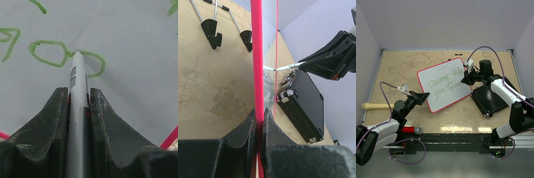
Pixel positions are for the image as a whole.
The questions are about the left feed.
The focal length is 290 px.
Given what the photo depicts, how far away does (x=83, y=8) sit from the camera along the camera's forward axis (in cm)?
18.6

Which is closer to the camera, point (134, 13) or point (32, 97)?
point (134, 13)

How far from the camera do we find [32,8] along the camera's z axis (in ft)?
0.62

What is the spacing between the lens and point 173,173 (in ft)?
0.11

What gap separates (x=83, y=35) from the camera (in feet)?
0.65

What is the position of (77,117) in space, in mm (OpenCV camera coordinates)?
(-5, 11, 120)

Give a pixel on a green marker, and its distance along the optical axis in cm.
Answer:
(77, 77), 16.2 cm

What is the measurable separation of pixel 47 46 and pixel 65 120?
11.2 centimetres

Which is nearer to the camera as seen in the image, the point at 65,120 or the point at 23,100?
the point at 65,120

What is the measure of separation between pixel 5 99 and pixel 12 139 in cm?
16.3

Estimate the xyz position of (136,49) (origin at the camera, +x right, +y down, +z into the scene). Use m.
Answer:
(0.033, -0.027, 0.200)

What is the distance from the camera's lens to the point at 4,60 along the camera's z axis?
0.716ft

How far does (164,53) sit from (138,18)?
0.105ft

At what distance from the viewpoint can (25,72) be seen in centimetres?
22.3

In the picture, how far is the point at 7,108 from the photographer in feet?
0.81

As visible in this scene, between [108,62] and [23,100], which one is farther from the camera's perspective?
[23,100]

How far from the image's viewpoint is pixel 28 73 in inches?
8.76

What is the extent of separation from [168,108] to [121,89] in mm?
40
